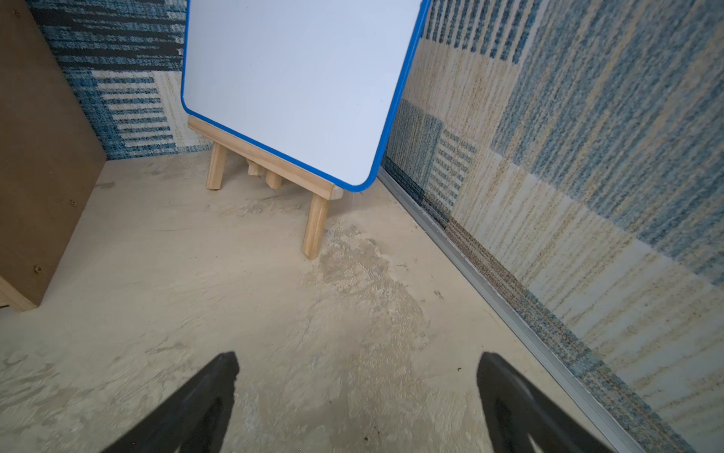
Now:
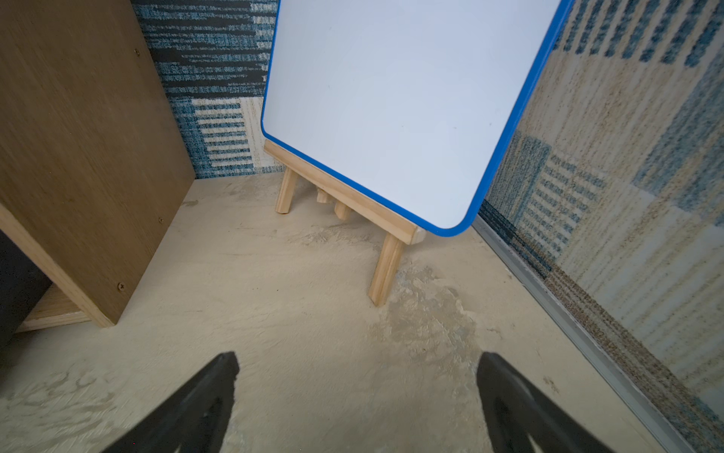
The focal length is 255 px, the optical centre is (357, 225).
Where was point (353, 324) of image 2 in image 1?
[290, 275]
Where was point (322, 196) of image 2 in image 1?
[252, 168]
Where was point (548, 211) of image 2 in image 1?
[444, 175]
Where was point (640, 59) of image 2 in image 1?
[490, 55]
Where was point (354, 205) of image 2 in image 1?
[282, 172]
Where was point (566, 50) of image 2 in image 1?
[448, 44]
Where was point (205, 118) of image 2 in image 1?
[111, 93]
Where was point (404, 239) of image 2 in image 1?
[325, 196]
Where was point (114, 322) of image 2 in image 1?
[37, 304]
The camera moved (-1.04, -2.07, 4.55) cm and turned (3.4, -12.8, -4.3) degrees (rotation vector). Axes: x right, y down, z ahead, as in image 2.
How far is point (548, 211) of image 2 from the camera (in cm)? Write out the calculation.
Same point in image 1: (444, 175)
Lens distortion: small
With the camera's turn undone = (444, 175) rotated by (-3.4, 12.8, 4.3) degrees = (516, 195)
Disparity in x = 516 - 548 = -32 px
Pixels from centre = 516 - 357 = 159 px
Depth = (focal length * move right - pixels from centre * move ahead) / disparity = (255 * (-1.04) - 159 * 4.55) / (-32) = (-265.2 - 723.45) / (-32) = -988.65 / (-32) = 30.9 cm
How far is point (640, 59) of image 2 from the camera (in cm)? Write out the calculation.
Same point in image 1: (490, 55)
Lens distortion: small, but non-square pixels can throw off triangulation
Depth: about 20.9 cm
